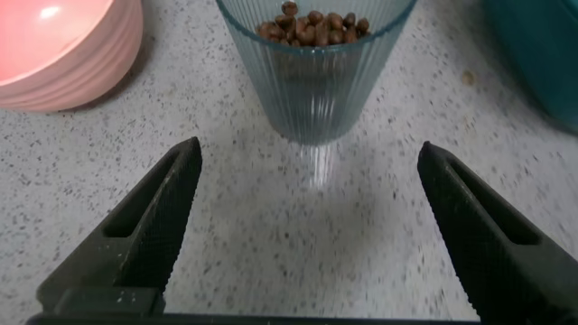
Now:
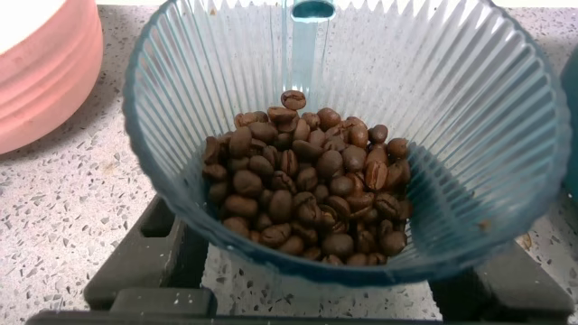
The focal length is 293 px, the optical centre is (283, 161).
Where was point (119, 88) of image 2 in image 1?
[155, 35]
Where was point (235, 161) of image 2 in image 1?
hidden
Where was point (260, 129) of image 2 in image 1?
[276, 33]
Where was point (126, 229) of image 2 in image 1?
[198, 128]
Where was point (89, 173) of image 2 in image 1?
[159, 100]
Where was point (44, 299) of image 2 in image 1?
hidden
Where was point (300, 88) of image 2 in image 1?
[295, 1]
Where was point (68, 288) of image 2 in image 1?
hidden
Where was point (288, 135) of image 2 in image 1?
[294, 34]
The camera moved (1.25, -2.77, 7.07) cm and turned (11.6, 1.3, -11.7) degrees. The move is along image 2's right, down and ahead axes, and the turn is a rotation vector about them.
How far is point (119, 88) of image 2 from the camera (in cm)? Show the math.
Match in image 1: (155, 35)
Lens distortion: small
With the camera's turn undone = (155, 35) rotated by (-11.6, -1.3, 11.7) degrees = (177, 77)
Parallax in x = 177 - 119 = 58 px
Pixels from centre = 177 - 283 = -106 px
Depth = (focal length · move right - pixels from centre · move ahead) / parallax = (293 · 1.25 - (-106) · 7.07) / 58 = (366.25 - (-749.42)) / 58 = 1115.67 / 58 = 19.2 cm
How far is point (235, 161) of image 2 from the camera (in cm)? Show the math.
Match in image 1: hidden, so can't triangulate
Depth by eye ≈ 11.0 cm
